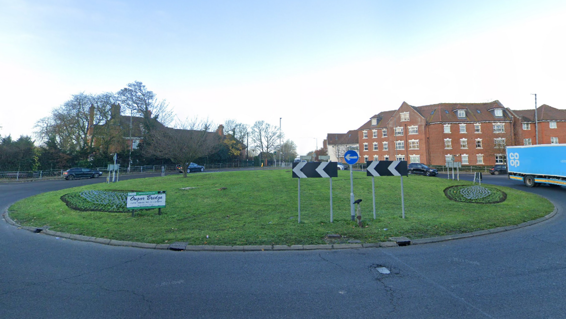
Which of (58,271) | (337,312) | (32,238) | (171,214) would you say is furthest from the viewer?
(171,214)

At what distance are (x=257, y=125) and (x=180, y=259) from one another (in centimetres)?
6819

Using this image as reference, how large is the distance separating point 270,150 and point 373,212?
64232 mm

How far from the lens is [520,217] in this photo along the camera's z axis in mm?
9414

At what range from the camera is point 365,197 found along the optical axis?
44.4ft

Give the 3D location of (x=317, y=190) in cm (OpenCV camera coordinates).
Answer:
(209, 187, 1543)

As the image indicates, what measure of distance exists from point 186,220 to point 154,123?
41.1 m

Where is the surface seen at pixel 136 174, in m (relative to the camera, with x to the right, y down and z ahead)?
(-22.45, 2.23, 38.56)

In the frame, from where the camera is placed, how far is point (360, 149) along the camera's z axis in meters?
60.6

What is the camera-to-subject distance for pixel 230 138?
62.9 meters

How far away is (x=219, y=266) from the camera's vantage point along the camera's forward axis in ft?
17.4

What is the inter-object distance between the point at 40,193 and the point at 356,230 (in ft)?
68.3

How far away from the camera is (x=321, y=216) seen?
31.3 feet

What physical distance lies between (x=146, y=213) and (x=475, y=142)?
5602 cm

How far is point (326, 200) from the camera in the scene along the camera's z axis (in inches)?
496

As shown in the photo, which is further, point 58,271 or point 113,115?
point 113,115

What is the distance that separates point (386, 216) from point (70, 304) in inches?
355

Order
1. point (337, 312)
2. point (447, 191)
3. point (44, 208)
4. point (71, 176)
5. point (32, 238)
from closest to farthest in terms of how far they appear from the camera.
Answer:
point (337, 312) → point (32, 238) → point (44, 208) → point (447, 191) → point (71, 176)

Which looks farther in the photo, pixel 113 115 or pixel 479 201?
pixel 113 115

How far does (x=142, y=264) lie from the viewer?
5.48 meters

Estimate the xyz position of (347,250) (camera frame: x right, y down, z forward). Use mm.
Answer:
(1631, 2278, 6348)

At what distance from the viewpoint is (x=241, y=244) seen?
6.63m

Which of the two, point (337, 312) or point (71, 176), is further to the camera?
point (71, 176)
